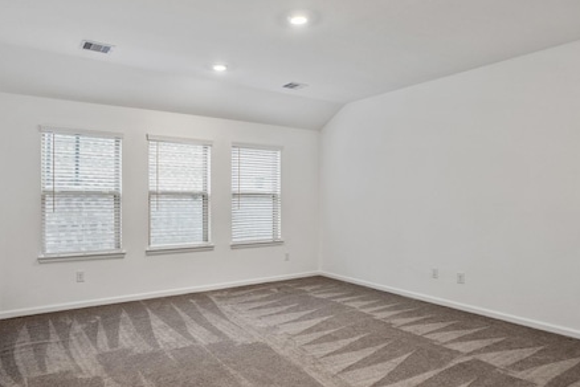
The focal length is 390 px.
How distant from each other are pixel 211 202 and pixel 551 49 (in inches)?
159

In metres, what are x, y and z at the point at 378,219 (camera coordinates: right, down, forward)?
(1.18, 0.36, 5.56)

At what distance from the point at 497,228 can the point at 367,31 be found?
248cm

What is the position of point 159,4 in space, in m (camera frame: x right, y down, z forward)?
(-0.98, -1.40, 2.85)

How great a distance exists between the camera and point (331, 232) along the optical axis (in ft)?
20.6

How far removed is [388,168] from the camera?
5.43 m

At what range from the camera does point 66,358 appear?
9.75ft

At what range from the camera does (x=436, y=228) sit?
16.1ft

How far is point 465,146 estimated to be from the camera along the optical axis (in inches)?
183

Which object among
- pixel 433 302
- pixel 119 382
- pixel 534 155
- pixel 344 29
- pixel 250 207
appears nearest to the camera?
pixel 119 382

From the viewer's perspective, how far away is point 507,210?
4.30 metres

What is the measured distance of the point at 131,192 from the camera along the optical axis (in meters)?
4.65

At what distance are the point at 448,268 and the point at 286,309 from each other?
194cm

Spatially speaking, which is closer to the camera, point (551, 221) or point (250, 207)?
point (551, 221)

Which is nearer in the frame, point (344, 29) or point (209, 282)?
point (344, 29)

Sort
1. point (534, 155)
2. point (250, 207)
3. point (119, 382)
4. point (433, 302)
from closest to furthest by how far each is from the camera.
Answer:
point (119, 382) → point (534, 155) → point (433, 302) → point (250, 207)

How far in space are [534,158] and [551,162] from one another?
149 mm

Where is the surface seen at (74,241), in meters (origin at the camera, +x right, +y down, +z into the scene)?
(-2.48, 0.56, 4.29)

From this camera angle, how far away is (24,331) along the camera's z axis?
137 inches

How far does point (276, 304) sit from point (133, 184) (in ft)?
7.43

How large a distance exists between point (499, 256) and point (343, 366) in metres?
2.29

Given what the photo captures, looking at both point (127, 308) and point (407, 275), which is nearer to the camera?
point (127, 308)

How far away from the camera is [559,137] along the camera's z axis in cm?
396
